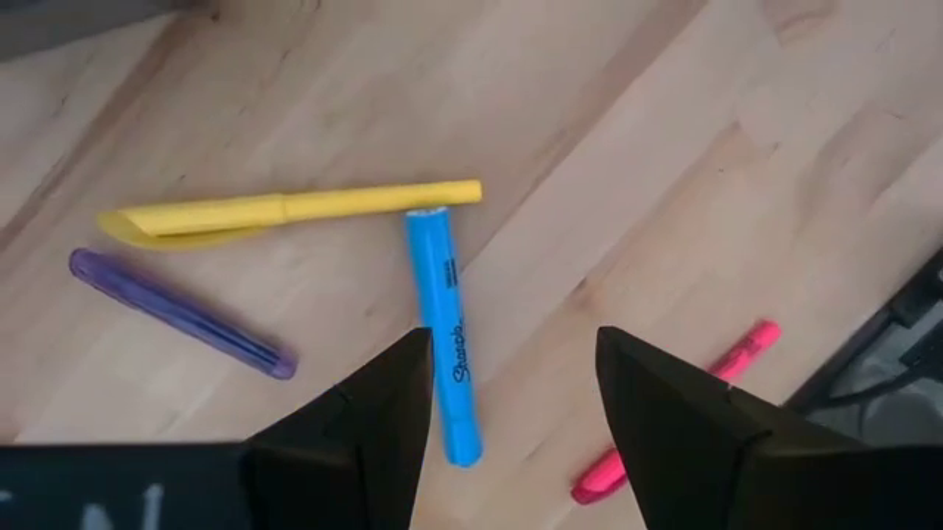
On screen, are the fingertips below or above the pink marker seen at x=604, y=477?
above
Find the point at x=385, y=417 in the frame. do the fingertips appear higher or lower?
higher
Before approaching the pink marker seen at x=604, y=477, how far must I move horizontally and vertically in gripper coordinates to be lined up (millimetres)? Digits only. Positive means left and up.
(-58, -133)
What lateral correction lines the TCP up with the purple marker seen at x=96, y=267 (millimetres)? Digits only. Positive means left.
150
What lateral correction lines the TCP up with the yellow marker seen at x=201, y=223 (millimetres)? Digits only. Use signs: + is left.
112
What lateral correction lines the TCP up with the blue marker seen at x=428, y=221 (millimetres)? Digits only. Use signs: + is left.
28
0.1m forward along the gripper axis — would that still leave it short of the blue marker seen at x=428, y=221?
no
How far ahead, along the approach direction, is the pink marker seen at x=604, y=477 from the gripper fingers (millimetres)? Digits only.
101
